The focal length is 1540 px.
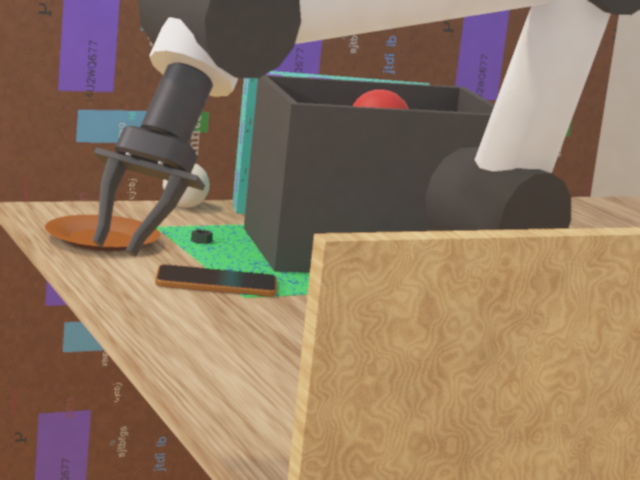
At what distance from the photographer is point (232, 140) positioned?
8.428 feet

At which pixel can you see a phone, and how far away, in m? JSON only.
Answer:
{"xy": [216, 280], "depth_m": 1.891}

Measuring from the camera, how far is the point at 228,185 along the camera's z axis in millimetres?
2590

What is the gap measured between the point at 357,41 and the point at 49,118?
0.54 m

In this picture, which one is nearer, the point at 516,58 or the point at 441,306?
the point at 441,306

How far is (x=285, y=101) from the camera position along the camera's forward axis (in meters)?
1.95

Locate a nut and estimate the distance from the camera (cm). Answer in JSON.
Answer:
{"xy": [201, 236], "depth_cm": 206.4}

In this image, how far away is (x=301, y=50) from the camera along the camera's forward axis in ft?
8.44

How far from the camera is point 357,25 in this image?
151.5 cm

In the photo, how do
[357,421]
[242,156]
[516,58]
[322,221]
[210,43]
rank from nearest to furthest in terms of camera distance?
[357,421] → [210,43] → [516,58] → [322,221] → [242,156]

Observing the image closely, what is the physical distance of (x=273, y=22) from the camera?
4.730ft

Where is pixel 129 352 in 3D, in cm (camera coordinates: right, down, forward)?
(-20.4, 12.0, 164.6)

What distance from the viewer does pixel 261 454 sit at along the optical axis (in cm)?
142.4

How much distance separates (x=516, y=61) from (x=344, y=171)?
0.37m

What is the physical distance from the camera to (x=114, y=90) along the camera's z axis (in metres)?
2.46

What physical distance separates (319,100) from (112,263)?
38.8 centimetres

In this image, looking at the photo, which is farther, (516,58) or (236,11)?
(516,58)

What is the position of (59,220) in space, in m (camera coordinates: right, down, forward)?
(-0.348, -0.026, 2.058)

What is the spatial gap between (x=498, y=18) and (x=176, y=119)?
4.595 ft
